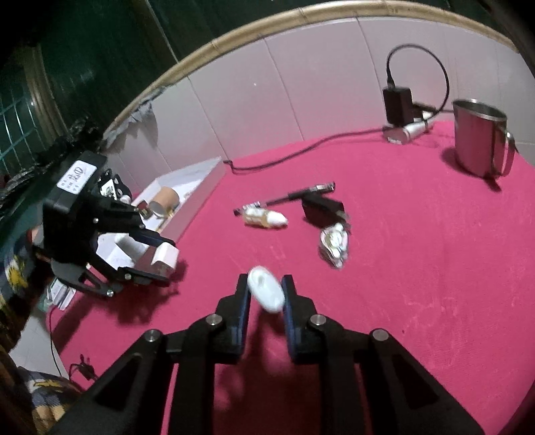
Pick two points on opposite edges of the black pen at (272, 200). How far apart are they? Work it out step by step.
Real size ≈ 14.5 cm
Edges: (233, 211), (335, 185)
Size in pixels = √((335 − 233)² + (211 − 185)²) = 105 px
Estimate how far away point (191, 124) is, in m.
0.448
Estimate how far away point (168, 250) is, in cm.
22.1
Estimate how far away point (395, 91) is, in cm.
22.3
